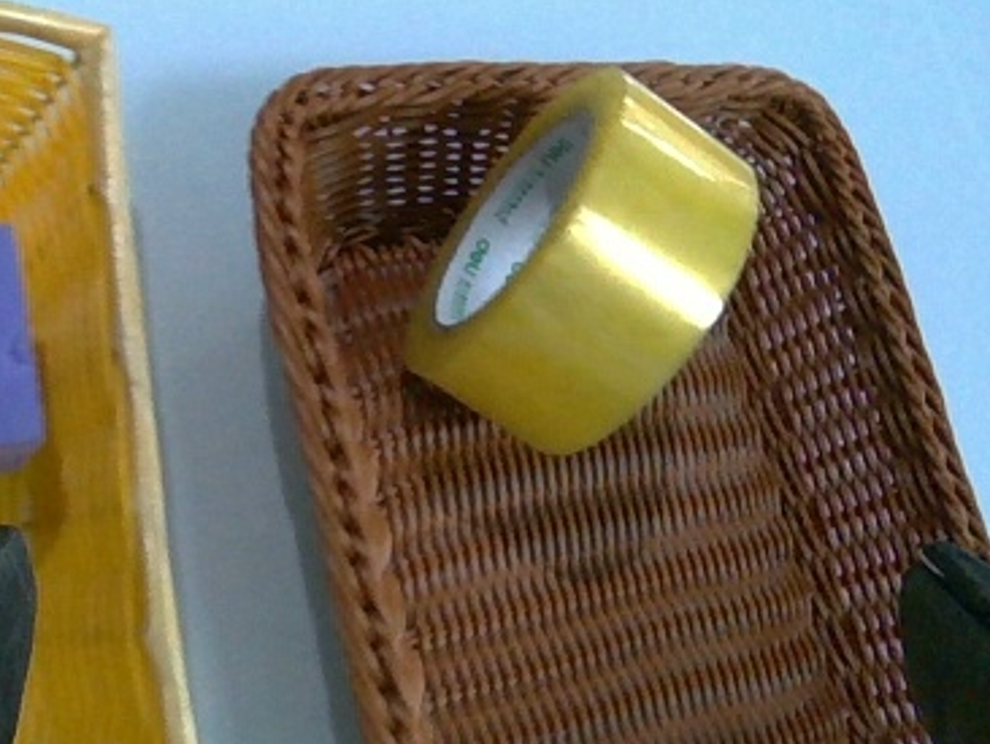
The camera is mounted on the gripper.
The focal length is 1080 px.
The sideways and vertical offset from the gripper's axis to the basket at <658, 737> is 0.096 m right and 0.233 m down.
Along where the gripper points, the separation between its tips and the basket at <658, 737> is 0.177 m.
